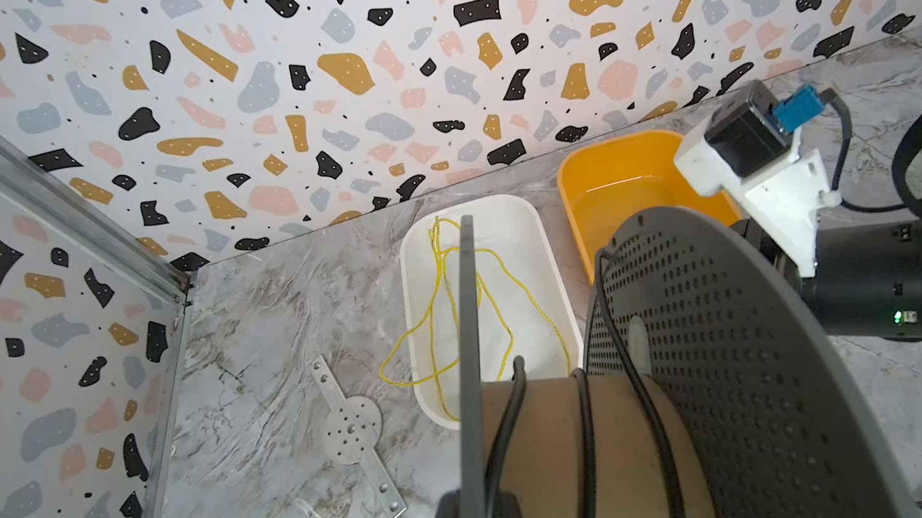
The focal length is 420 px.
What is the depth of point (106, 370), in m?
0.511
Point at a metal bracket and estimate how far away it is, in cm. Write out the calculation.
Position in the image: (350, 429)
Edge pixels: (324, 447), (380, 432)
Apparent size = √((380 − 324)² + (447 − 432)²) = 58 px
True size ≈ 6.2 cm
Depth = focal length × true size / apparent size = 420 × 6.2 / 58 = 44.9 cm
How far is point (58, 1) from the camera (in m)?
0.369
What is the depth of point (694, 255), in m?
0.115
